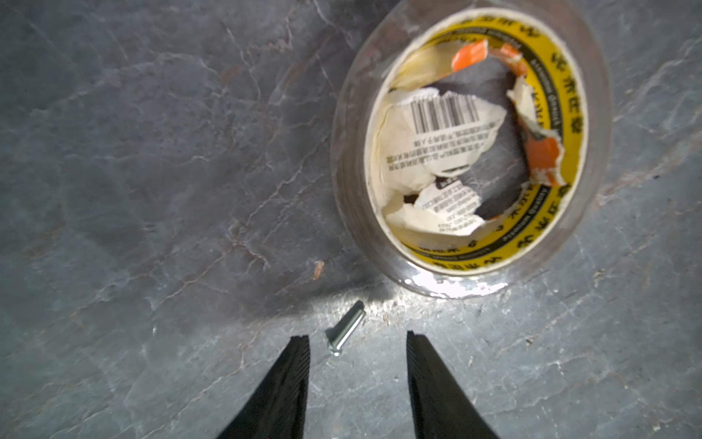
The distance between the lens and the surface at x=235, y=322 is 0.106 m.
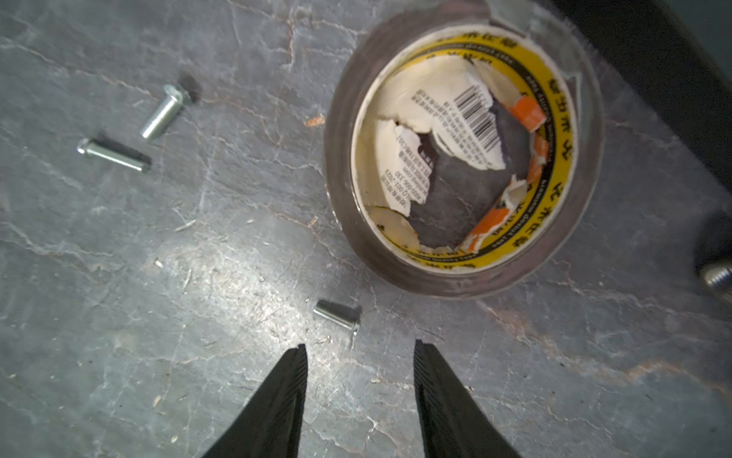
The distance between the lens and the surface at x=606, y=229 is 0.120 m.
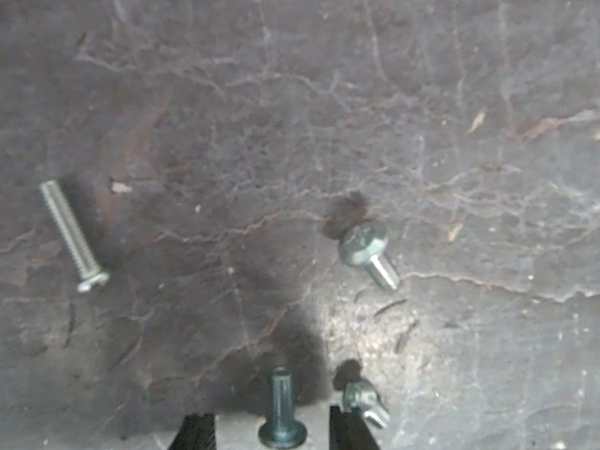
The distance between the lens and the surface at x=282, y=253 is 0.094 m.
